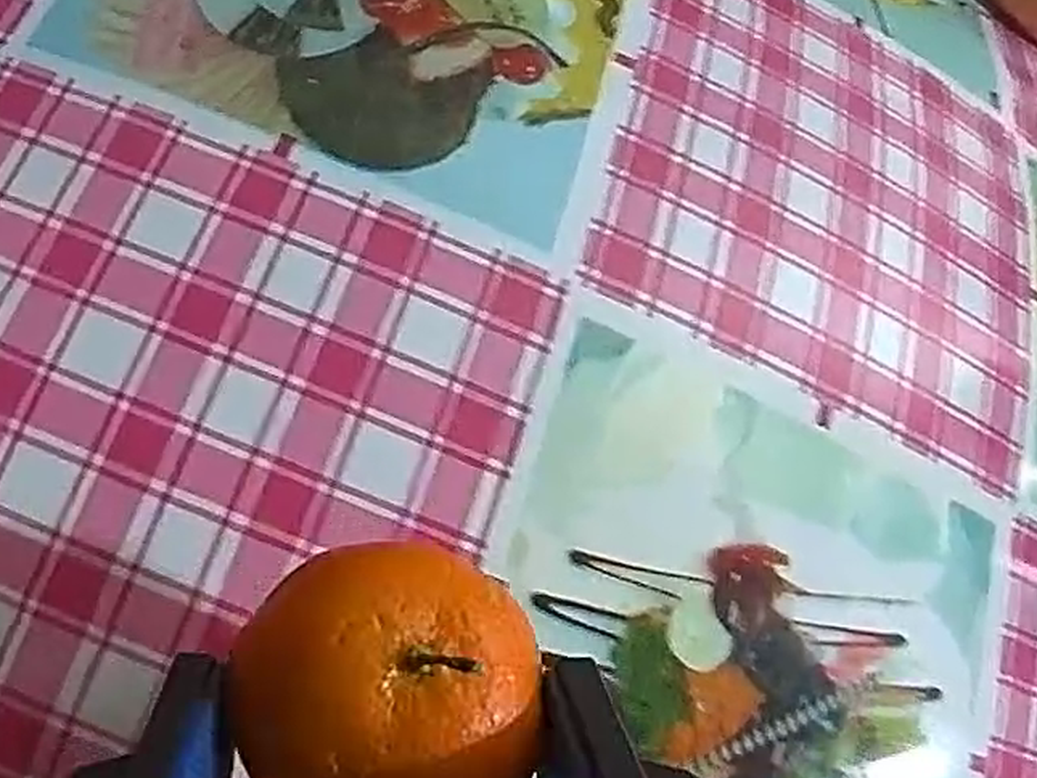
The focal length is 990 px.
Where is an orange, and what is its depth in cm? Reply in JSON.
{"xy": [386, 677], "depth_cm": 10.4}
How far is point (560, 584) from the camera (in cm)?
17.0
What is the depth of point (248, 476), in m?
0.165
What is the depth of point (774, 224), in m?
0.206
